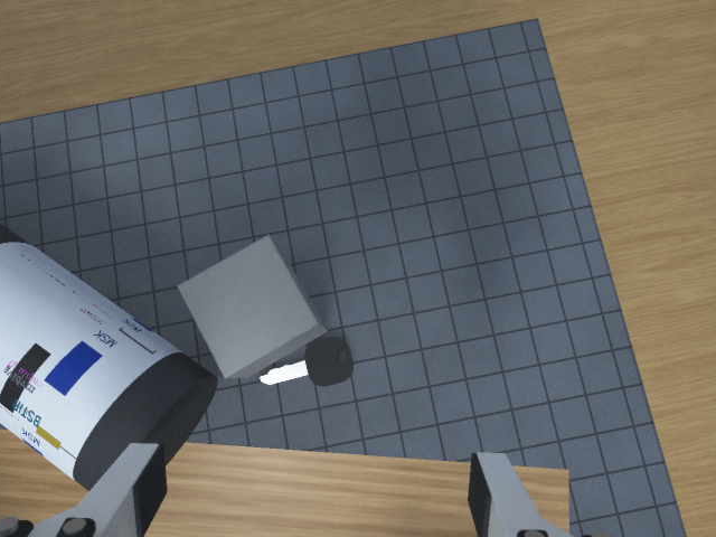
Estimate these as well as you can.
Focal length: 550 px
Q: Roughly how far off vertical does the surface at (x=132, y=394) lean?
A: 63°.
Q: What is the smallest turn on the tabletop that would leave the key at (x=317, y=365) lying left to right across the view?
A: 14°.
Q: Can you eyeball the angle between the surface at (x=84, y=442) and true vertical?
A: 73°.
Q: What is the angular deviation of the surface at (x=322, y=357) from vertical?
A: 90°.
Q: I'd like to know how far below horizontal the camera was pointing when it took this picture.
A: 79°.
